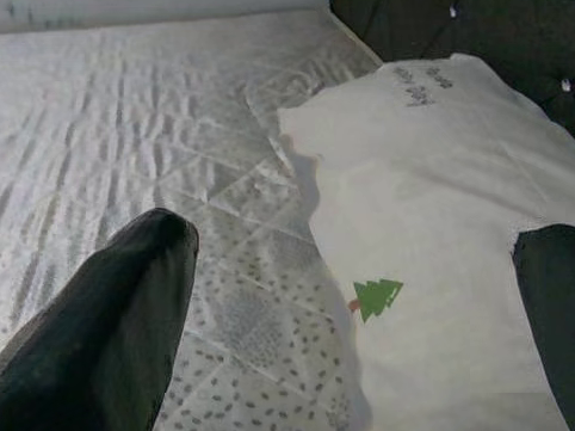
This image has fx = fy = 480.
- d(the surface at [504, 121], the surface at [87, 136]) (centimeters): 68.8
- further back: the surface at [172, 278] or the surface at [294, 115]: surface at [294, 115]
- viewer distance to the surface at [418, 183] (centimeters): 46.3
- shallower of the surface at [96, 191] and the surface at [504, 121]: surface at [504, 121]
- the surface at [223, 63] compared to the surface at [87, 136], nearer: surface at [87, 136]
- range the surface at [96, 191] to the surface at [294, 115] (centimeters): 31.7
